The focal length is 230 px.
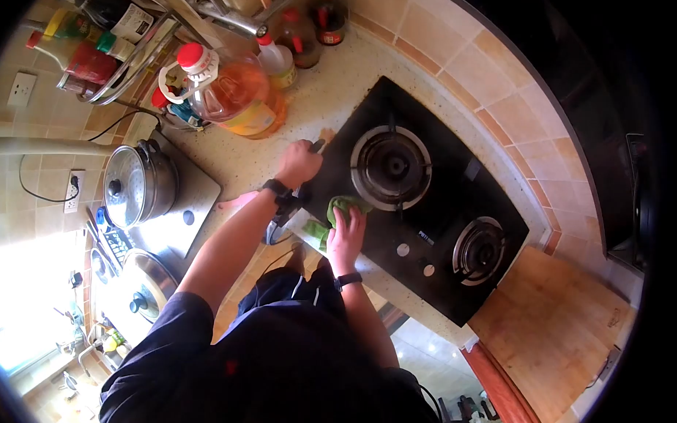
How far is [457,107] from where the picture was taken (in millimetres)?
545

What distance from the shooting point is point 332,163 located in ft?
3.287

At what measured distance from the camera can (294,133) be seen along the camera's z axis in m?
0.564

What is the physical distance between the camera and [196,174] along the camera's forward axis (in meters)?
0.513

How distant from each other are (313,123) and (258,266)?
106.4 cm

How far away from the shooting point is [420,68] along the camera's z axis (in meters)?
0.535

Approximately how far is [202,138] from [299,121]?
295 millimetres

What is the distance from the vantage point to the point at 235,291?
1352 mm

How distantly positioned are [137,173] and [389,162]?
67.1 centimetres

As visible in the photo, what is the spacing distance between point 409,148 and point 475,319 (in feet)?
2.082

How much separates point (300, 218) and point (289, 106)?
0.306 metres

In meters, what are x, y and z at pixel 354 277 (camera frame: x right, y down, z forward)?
(0.040, 0.156, 0.522)

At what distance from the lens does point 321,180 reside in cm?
102.9

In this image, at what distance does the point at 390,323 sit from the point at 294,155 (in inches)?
54.10

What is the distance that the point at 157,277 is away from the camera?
478mm

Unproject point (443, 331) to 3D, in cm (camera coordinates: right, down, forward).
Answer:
(38.5, 42.1, 65.2)

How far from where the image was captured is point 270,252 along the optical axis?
1337 millimetres

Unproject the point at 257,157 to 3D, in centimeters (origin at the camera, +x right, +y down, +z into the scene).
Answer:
(-21.7, -14.8, 56.9)
